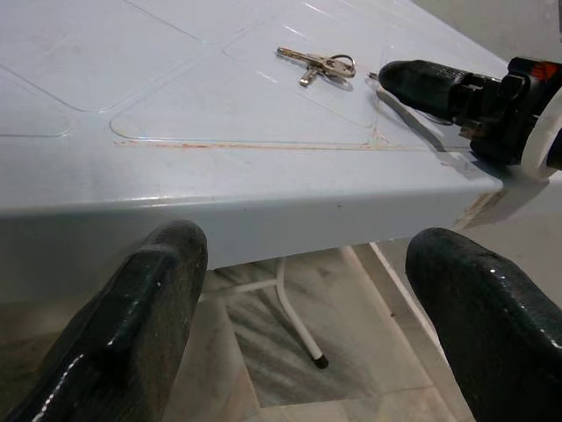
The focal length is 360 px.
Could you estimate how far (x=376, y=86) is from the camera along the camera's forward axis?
0.272 meters

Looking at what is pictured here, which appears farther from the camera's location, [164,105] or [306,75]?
[306,75]

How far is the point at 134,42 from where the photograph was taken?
0.656ft

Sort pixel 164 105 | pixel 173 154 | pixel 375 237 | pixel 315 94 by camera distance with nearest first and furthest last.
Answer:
pixel 173 154 → pixel 164 105 → pixel 375 237 → pixel 315 94

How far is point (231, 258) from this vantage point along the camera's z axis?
0.502 ft

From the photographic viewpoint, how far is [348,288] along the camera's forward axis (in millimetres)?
1034

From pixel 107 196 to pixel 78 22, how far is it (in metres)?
0.141

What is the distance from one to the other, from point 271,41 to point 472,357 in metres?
0.260

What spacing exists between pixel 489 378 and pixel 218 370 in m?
0.844

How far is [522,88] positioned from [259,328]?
2.610ft

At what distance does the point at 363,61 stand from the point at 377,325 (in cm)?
83.5

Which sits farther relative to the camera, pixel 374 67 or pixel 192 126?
pixel 374 67

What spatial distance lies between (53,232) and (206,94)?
10.4 cm

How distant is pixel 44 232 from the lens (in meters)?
0.107

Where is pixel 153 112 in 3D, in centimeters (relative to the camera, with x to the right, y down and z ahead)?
(-5.8, -4.3, 15.6)

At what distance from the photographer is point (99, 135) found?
135 millimetres

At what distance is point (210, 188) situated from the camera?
13.4 centimetres

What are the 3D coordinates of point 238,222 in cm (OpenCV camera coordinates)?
(-1.8, 0.5, 14.1)

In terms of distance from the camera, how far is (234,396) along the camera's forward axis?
0.799m

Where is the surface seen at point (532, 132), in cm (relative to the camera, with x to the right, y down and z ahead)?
(14.4, -4.6, 20.4)

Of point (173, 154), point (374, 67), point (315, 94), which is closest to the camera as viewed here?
point (173, 154)

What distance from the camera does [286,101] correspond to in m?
0.207
